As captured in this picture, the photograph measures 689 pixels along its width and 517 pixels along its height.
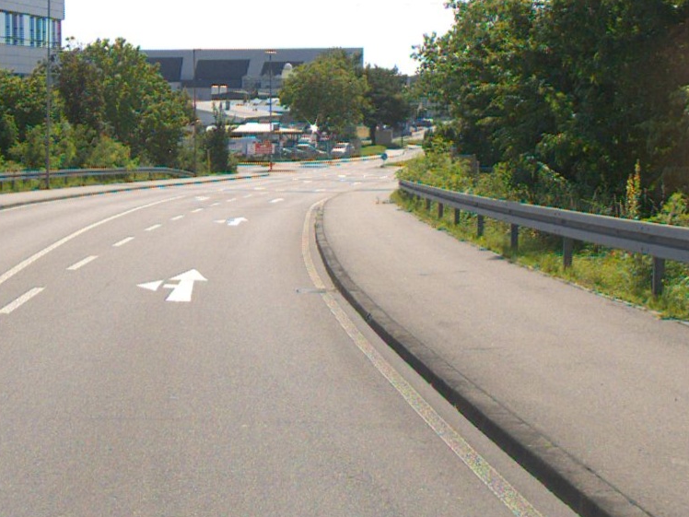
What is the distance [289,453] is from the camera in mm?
7895

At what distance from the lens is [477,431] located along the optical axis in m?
8.69

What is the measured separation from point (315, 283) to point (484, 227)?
878 cm

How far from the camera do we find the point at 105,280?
18.1 meters

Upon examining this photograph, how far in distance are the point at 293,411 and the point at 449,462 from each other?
5.48ft

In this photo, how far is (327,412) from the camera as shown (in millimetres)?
9189

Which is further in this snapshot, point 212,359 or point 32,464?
point 212,359

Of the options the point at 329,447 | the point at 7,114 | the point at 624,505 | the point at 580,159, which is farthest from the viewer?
the point at 7,114

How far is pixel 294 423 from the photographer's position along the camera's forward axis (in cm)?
875

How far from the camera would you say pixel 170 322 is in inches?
550

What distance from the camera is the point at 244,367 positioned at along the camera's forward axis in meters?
11.0

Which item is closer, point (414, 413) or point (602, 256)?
point (414, 413)

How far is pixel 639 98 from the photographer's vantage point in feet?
92.3

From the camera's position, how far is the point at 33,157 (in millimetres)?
66411

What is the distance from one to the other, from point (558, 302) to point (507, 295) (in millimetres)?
930

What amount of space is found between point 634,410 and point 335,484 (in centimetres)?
221

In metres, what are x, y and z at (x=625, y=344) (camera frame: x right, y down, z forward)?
(2.10, 0.61, 11.56)

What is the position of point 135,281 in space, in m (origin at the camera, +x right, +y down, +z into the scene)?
(-2.58, 0.28, 18.26)

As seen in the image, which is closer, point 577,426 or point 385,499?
point 385,499

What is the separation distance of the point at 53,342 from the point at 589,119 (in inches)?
650

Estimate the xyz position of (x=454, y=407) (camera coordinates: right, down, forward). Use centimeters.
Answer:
(68, 88, 947)

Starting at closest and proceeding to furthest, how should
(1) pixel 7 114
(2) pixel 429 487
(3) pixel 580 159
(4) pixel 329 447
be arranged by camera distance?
1. (2) pixel 429 487
2. (4) pixel 329 447
3. (3) pixel 580 159
4. (1) pixel 7 114

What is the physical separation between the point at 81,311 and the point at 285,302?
96.0 inches
